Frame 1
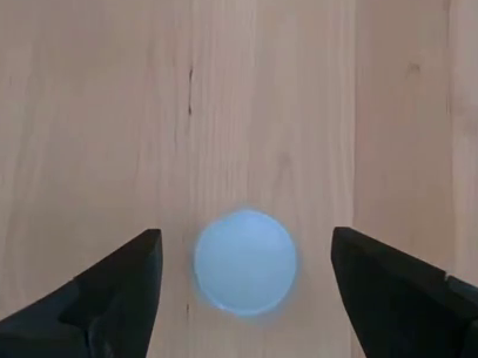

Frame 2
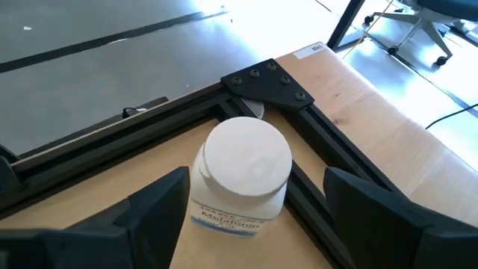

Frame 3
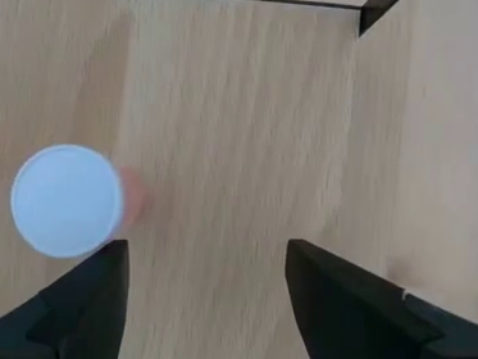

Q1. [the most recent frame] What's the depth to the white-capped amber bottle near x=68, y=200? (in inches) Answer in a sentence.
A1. Relative to the camera, the white-capped amber bottle near x=68, y=200 sits at a depth of 3.6 inches.

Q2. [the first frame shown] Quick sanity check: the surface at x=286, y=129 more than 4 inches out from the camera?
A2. Yes.

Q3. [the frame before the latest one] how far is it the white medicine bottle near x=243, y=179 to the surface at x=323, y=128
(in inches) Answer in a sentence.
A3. The distance separating the white medicine bottle near x=243, y=179 and the surface at x=323, y=128 is roughly 5.3 inches.

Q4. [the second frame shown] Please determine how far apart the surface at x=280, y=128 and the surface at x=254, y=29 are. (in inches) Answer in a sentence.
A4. The surface at x=280, y=128 and the surface at x=254, y=29 are 65.8 inches apart.

